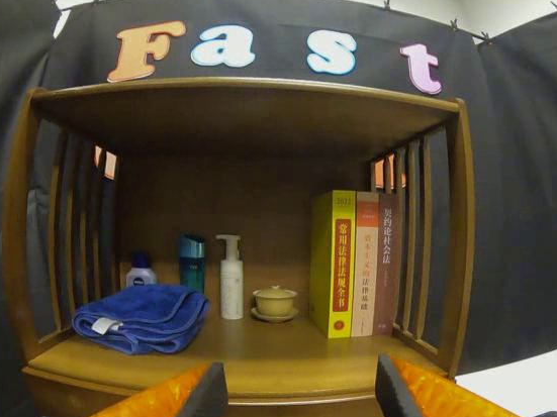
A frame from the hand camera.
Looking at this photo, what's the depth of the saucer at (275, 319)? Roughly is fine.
roughly 58 cm
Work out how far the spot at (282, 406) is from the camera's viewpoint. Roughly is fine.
roughly 29 cm
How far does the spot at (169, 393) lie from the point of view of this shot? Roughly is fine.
roughly 10 cm
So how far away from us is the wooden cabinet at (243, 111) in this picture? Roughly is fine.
roughly 45 cm
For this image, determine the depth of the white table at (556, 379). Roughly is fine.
roughly 41 cm
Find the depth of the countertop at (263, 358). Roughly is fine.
roughly 41 cm
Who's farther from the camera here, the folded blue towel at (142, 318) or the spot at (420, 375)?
the folded blue towel at (142, 318)
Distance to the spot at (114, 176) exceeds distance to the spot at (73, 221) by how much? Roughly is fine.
roughly 16 cm
